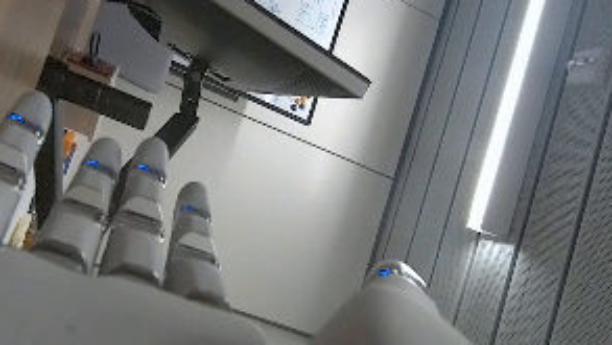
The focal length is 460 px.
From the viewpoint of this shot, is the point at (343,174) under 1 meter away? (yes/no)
No.
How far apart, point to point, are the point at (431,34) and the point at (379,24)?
0.31 meters.
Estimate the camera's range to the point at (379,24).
2.57 meters.
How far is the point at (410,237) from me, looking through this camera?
2.37 meters.
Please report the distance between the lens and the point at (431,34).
2.67 meters.
